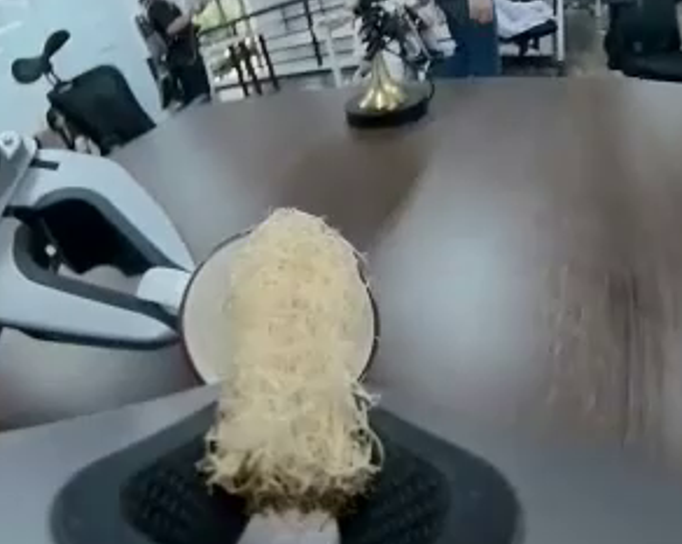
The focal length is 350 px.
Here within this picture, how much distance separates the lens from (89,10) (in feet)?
10.214

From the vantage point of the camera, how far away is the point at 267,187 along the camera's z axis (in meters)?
0.426

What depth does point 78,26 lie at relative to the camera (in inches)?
121.24

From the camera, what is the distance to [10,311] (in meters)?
0.114

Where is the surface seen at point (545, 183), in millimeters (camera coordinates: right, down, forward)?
(197, -79, 309)

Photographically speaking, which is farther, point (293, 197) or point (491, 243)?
point (293, 197)

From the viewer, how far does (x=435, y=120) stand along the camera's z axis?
1.530ft

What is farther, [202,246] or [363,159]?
[363,159]

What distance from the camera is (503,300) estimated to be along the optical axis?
0.233 metres

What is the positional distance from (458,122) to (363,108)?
0.148m

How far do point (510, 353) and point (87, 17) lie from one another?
18.181 ft

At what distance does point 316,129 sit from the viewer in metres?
0.540

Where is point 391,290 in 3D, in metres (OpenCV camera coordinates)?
(0.037, 0.014, 0.261)

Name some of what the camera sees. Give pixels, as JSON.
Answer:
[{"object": "scrubber", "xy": [286, 363]}]

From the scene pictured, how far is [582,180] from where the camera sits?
29.9 cm

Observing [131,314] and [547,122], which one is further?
[547,122]

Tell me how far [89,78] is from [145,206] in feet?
5.033

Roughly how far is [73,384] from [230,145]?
467 mm
